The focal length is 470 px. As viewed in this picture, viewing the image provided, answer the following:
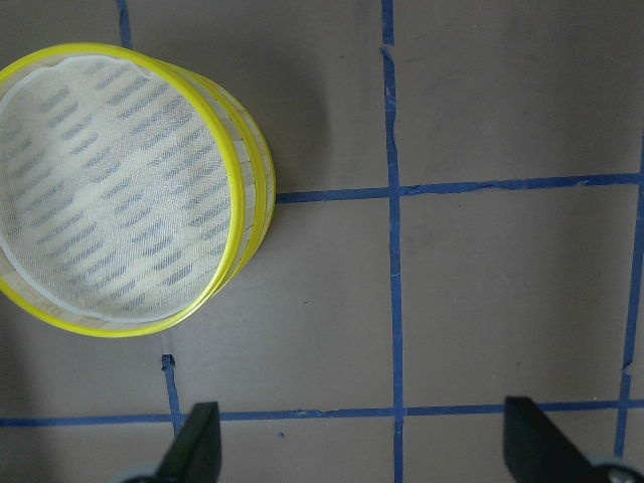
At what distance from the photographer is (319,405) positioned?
19.86 inches

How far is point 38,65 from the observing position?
1.071ft

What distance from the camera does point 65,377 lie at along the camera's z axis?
0.513 m

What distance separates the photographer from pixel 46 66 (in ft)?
1.083

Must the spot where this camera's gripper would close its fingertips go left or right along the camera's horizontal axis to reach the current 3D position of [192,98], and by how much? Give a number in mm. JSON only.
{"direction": "left", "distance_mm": 101}

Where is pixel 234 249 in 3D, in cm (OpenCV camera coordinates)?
(-6.5, 0.5, 33.9)

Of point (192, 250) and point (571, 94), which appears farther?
point (571, 94)

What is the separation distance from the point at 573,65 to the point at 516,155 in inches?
3.56

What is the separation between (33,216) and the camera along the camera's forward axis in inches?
14.79

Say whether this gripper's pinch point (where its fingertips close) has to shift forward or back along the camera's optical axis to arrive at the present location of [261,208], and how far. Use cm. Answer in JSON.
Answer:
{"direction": "forward", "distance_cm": 22.9}

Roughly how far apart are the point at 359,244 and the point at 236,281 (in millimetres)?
131

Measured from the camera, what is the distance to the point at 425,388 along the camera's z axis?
0.495 m

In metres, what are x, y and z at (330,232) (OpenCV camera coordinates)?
(0.006, -0.009, 0.463)

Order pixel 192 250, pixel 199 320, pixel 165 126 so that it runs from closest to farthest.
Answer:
pixel 165 126, pixel 192 250, pixel 199 320

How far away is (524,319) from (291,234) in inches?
9.86

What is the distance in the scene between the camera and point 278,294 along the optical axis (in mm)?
479

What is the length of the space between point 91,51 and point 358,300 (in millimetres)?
314

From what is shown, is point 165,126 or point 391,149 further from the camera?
point 391,149

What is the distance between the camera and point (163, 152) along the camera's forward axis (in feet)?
1.190

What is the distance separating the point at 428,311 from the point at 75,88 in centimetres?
36.7

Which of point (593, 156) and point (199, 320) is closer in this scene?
point (593, 156)

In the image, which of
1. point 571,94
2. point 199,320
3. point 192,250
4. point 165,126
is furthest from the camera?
point 199,320

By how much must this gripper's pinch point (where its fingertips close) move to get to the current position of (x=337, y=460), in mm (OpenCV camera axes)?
(3, 185, 359)

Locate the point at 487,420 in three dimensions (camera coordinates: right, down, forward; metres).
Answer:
(0.174, 0.191, 0.499)

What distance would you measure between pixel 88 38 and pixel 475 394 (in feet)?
1.708

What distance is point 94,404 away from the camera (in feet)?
1.702

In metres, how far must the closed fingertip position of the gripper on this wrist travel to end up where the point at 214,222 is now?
0.245
